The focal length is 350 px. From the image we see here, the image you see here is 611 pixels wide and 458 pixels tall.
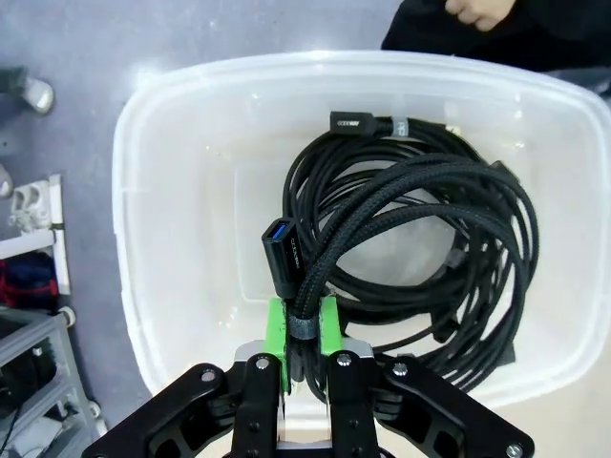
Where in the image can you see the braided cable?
[420,205]

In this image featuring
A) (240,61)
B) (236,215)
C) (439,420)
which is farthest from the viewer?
(236,215)

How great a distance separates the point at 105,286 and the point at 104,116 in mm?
669

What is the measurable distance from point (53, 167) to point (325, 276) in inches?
59.09

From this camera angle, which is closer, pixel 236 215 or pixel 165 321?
pixel 165 321

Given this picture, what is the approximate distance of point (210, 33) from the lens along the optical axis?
108.7 cm

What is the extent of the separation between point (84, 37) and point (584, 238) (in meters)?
1.68

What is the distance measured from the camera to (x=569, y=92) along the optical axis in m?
0.16

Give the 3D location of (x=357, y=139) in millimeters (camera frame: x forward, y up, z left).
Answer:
(241, 69, -39)

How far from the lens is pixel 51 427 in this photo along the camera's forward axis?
1.12 m

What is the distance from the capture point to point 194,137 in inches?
9.71

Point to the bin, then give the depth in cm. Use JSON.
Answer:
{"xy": [162, 192], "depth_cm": 21.8}

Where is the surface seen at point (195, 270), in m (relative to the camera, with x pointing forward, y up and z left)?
(0.263, -0.028, 0.085)

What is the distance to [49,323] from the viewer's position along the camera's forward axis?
1063 mm

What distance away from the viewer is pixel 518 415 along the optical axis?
31.6 centimetres

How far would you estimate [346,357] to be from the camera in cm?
10.5

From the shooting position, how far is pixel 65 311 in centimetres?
117.6

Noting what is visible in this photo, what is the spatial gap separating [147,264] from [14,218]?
1.44 metres

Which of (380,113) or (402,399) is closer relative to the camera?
(402,399)
